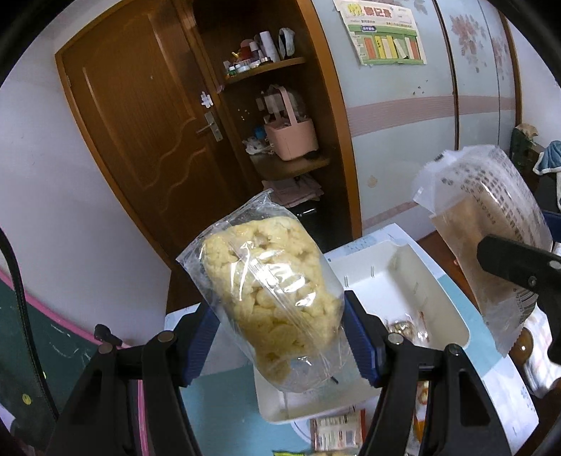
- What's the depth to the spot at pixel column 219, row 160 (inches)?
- I'd say 51 in.
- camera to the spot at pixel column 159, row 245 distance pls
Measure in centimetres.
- The depth is 148 cm.
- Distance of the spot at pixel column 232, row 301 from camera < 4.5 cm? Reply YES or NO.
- NO
